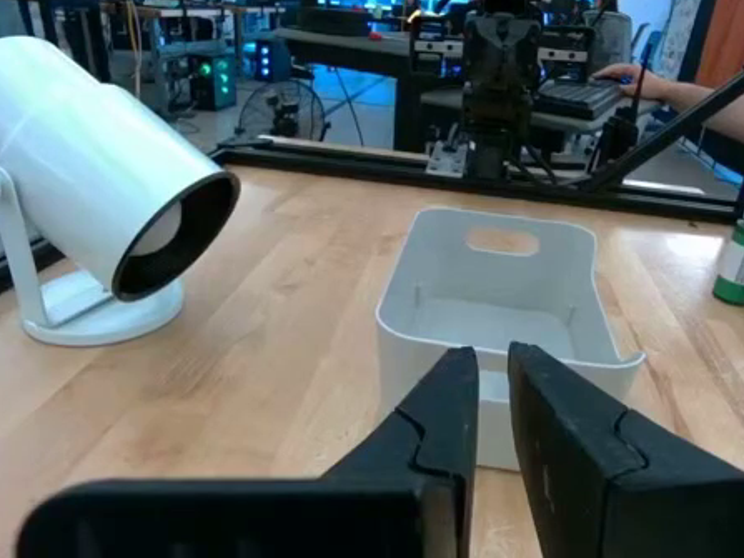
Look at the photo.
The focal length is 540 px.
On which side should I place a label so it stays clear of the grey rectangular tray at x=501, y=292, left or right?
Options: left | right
left
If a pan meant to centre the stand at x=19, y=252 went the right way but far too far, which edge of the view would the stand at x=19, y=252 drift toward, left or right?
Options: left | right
right
